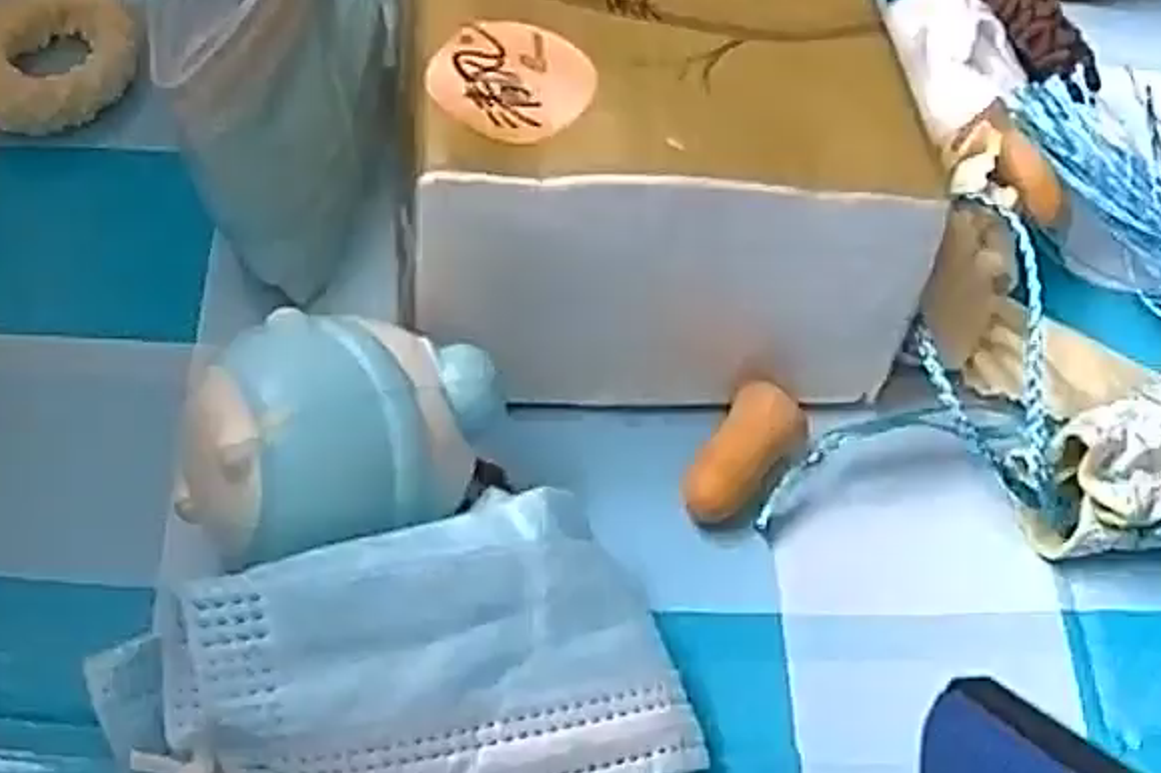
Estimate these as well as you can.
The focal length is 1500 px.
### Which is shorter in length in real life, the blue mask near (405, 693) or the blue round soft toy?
blue round soft toy

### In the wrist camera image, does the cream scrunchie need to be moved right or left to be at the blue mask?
right

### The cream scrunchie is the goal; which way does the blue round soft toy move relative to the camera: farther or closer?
farther

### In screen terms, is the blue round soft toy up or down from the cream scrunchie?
down

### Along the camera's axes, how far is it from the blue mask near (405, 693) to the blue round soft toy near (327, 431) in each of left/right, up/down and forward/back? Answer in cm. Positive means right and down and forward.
[-1.2, -3.8, 1.7]

